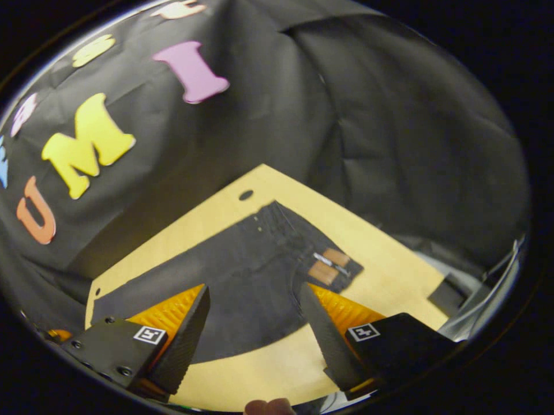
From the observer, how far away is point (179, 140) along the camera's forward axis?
49.8 centimetres

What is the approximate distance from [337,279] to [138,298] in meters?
0.530

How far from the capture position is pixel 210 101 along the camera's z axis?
47.7 centimetres

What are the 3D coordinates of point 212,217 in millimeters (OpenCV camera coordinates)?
(-211, 35, 576)

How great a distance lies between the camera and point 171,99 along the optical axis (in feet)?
1.343

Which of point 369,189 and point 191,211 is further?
point 369,189

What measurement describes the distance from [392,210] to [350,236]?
760 mm

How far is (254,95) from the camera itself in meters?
0.529

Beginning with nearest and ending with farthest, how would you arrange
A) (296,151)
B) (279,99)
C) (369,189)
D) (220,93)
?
(220,93) → (279,99) → (296,151) → (369,189)

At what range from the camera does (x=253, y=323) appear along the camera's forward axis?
10.20 inches

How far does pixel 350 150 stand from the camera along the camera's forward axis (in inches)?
31.99

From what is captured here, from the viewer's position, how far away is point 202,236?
1.673ft

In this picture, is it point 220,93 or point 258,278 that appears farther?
point 220,93

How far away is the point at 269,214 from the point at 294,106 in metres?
0.502

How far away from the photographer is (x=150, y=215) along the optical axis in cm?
57.4

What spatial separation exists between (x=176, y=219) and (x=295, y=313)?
1.933 feet

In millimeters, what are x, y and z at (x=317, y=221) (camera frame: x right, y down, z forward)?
(93, 35, 419)

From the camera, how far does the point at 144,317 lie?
68 millimetres

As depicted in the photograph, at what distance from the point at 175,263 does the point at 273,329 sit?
34.6 centimetres

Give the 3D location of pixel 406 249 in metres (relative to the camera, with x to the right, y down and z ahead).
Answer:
(0.250, 0.086, 0.282)

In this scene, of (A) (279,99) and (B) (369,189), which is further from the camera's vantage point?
(B) (369,189)

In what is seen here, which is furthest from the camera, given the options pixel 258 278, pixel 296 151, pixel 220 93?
pixel 296 151

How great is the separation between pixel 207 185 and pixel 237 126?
10.62 inches
